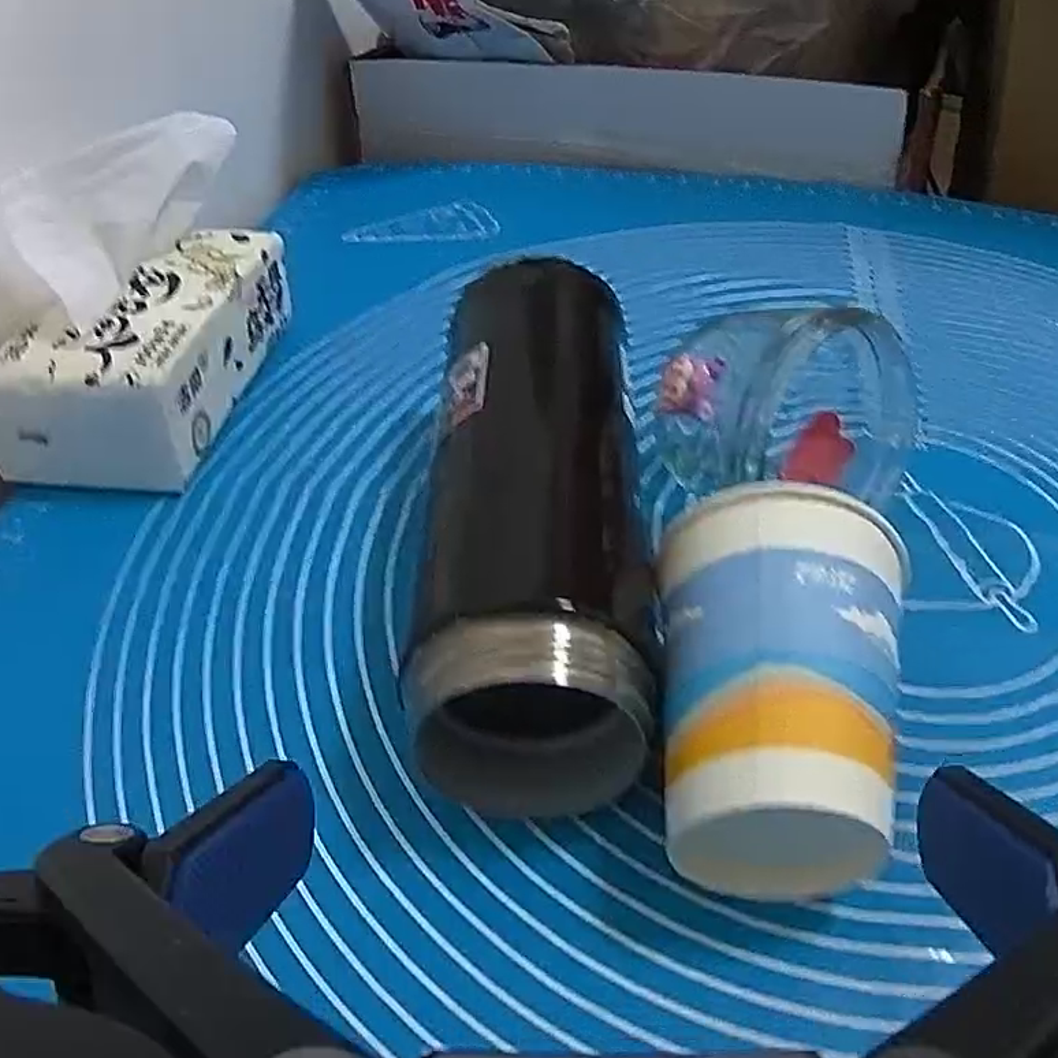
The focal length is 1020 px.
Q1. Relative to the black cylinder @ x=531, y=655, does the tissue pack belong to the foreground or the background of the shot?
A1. The background

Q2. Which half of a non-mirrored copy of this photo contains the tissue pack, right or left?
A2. Left

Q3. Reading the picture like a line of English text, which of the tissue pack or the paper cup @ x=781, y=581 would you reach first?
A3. The tissue pack

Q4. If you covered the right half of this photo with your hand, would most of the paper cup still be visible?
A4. No

